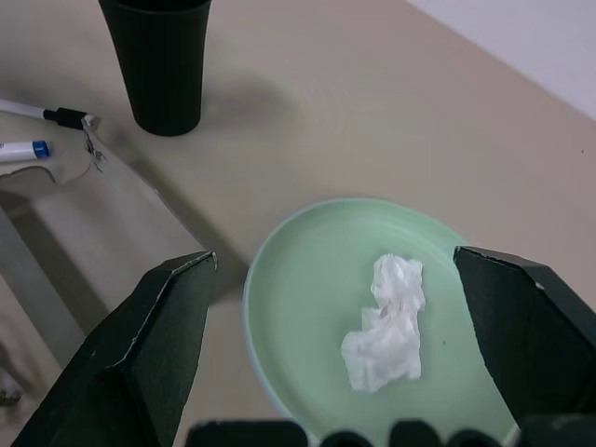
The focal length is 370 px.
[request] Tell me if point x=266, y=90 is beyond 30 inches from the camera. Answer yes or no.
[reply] no
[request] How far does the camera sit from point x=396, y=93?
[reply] approx. 16.7 inches
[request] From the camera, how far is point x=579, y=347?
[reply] approx. 2.4 inches
